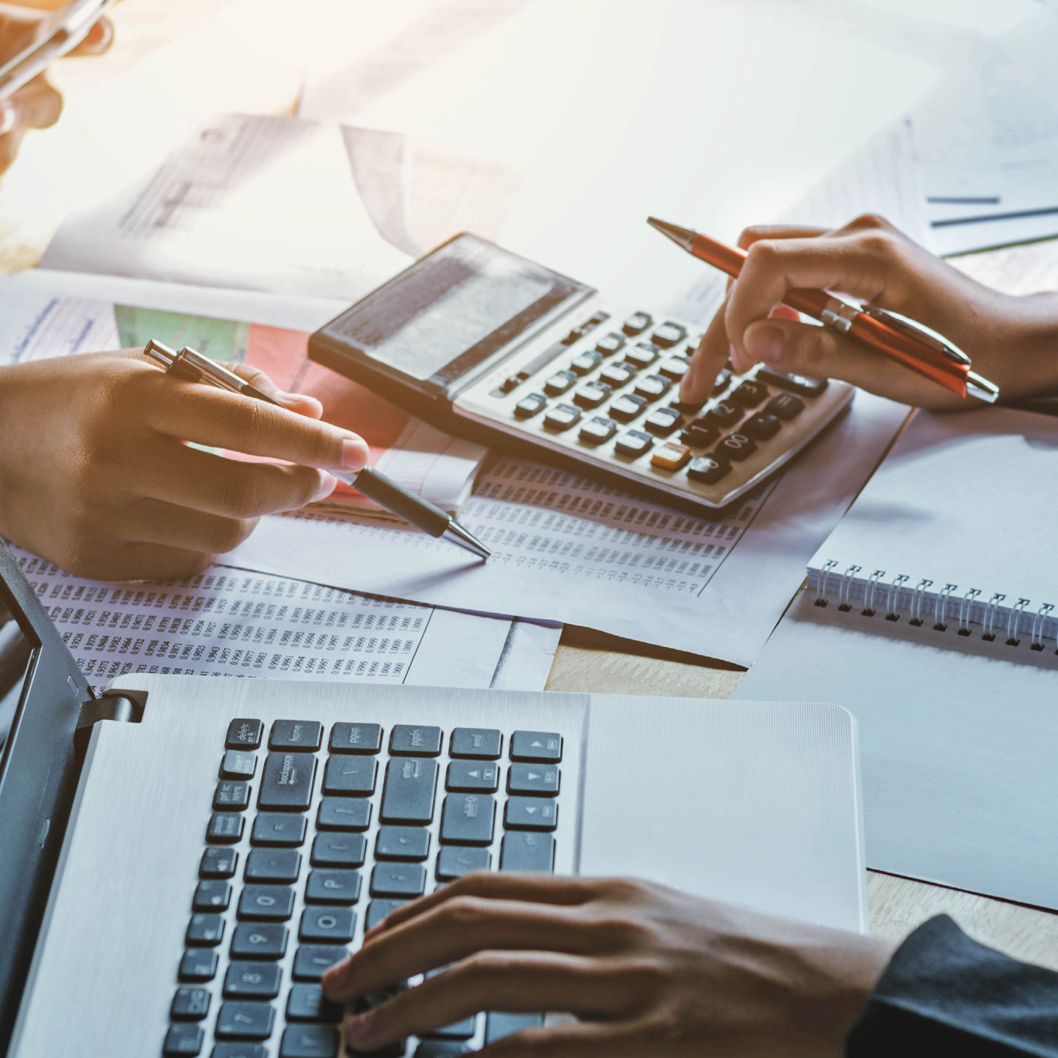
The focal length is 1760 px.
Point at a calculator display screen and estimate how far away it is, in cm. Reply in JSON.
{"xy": [454, 309], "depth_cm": 67.4}
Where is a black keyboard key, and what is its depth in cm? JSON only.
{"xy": [408, 791], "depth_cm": 49.2}
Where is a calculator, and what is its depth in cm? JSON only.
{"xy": [571, 378], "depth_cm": 64.3}
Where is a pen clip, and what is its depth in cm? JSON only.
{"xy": [916, 332], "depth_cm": 62.8}
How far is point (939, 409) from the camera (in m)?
0.644
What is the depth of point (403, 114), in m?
0.881
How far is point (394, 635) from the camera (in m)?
0.568
